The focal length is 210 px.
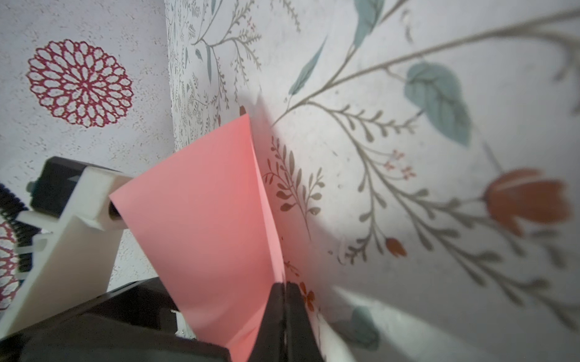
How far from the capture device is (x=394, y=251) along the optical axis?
2.55 inches

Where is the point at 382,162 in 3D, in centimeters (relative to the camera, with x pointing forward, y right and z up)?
(6.5, 2.9, 0.5)

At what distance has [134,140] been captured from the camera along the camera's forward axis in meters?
0.509

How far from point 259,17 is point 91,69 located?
55.6 centimetres

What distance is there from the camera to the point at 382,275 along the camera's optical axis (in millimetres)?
69

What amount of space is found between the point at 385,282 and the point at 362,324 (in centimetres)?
2.1

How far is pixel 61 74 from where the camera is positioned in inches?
16.75

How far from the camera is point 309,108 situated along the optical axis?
0.091 meters

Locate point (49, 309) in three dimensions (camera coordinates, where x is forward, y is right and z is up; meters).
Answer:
(0.104, -0.121, -0.061)

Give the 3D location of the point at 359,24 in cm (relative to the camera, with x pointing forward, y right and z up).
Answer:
(6.7, 2.3, 4.8)

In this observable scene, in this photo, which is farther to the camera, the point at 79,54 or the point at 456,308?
the point at 79,54

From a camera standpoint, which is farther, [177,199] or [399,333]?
[177,199]

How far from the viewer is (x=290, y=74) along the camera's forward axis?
0.100 metres

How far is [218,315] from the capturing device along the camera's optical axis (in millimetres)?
121

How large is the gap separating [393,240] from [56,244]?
15.0 centimetres

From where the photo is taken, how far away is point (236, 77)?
15.4 centimetres

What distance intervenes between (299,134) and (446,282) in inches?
2.83

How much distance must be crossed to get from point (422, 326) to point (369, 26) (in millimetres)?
85

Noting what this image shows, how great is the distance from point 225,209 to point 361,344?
8.5 centimetres

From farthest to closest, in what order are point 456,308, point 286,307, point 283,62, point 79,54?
point 79,54, point 283,62, point 286,307, point 456,308

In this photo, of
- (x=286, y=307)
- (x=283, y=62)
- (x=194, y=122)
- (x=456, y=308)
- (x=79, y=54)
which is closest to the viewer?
(x=456, y=308)

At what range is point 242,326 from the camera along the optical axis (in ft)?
0.423

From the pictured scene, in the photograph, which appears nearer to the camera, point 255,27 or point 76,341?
point 76,341
